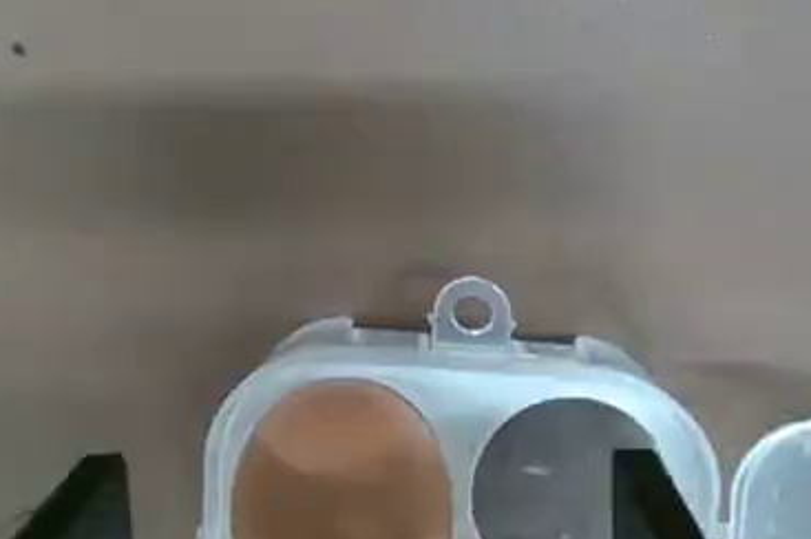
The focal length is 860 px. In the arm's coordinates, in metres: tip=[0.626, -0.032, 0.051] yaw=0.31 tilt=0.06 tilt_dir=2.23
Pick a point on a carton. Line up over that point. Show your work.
Carton: at (456, 513)
Going straight down, the gripper lands at: (380, 449)
Gap right in the picture ≈ 0.015 m
Gap up in the picture ≈ -0.019 m
Picture right, in the arm's axes = (cos(yaw), sin(yaw)) = (cos(0.31), sin(0.31)) = (0.952, 0.305)
Picture up, in the arm's axes = (-sin(yaw), cos(yaw)) = (-0.305, 0.952)
Move = gap right * picture right + gap up * picture up = 0.015 * (0.952, 0.305) + (-0.019) * (-0.305, 0.952) = (0.020, -0.014) m
Target = tip + move = (0.626, -0.032) + (0.020, -0.014) = (0.646, -0.046) m
Distance to move = sqrt(0.020^2 + (-0.014)^2) = 0.024 m
Lined up already (within 0.02 m)? 0.024 >= 0.02, so no
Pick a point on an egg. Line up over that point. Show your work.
Egg: at (336, 513)
Going straight down, the gripper lands at: (380, 449)
Gap right in the picture ≈ -0.007 m
Gap up in the picture ≈ -0.009 m
Picture right, in the arm's axes = (cos(yaw), sin(yaw)) = (cos(0.31), sin(0.31)) = (0.952, 0.305)
Picture up, in the arm's axes = (-sin(yaw), cos(yaw)) = (-0.305, 0.952)
Move = gap right * picture right + gap up * picture up = -0.007 * (0.952, 0.305) + (-0.009) * (-0.305, 0.952) = (-0.004, -0.011) m
Target = tip + move = (0.626, -0.032) + (-0.004, -0.011) = (0.622, -0.043) m
Distance to move = sqrt((-0.004)^2 + (-0.011)^2) = 0.012 m
Lined up already (within 0.02 m)? 0.012 < 0.02, so yes
